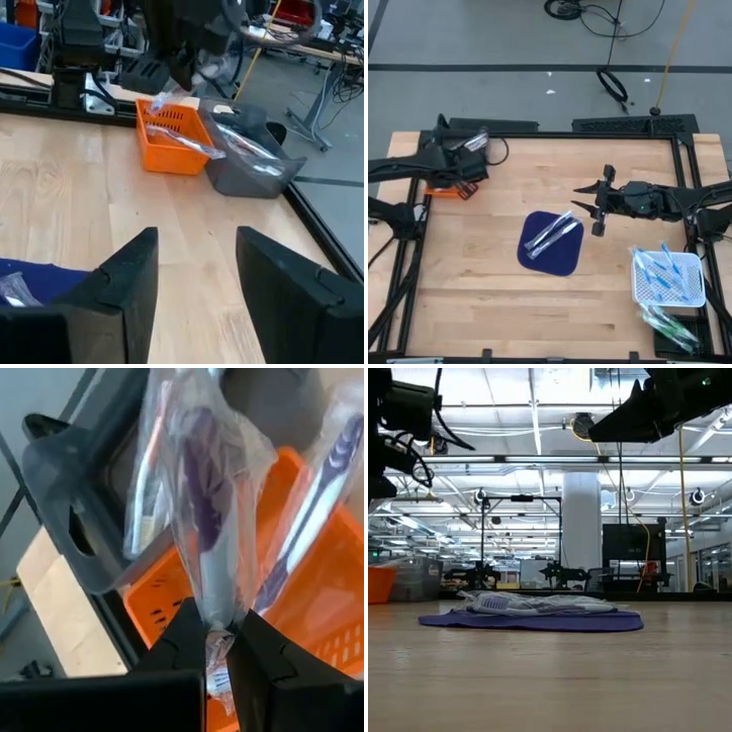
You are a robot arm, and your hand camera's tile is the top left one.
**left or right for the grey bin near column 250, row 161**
right

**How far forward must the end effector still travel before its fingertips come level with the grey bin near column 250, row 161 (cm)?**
approx. 38.0 cm

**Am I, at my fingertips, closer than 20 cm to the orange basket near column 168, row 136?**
no

